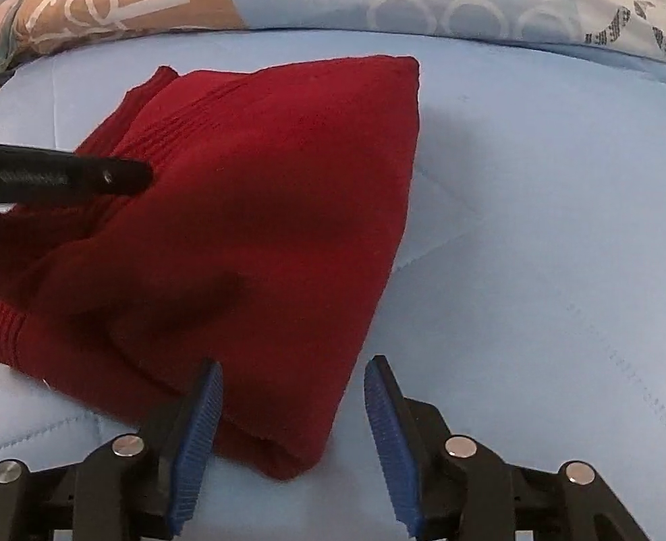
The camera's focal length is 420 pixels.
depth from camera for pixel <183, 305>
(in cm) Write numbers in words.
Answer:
Fourteen centimetres.
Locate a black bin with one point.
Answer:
Not visible.
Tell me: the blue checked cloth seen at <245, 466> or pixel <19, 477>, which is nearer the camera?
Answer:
Can't see any blue checked cloth.
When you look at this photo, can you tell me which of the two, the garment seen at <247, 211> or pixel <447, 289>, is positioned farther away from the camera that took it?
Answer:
Pixel <447, 289>.
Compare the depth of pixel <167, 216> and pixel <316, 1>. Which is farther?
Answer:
Pixel <316, 1>.
